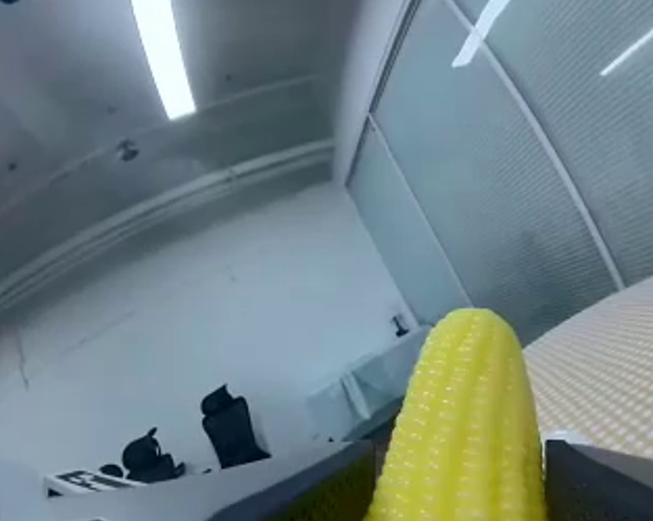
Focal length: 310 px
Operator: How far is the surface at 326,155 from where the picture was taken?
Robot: 10.7 feet
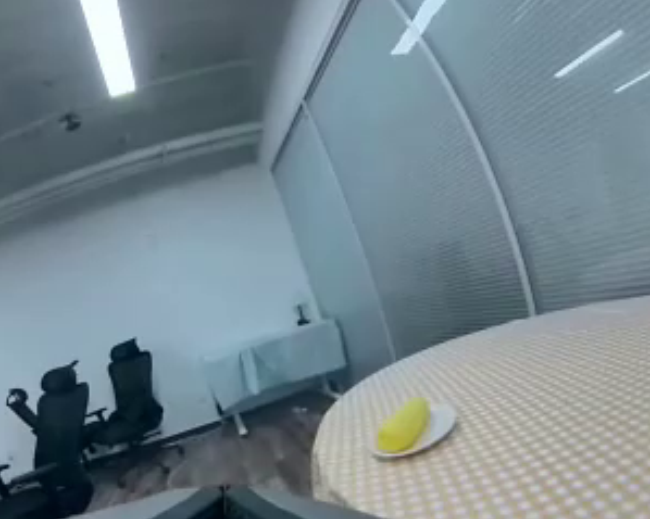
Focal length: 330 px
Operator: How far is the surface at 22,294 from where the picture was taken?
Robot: 7.8 feet
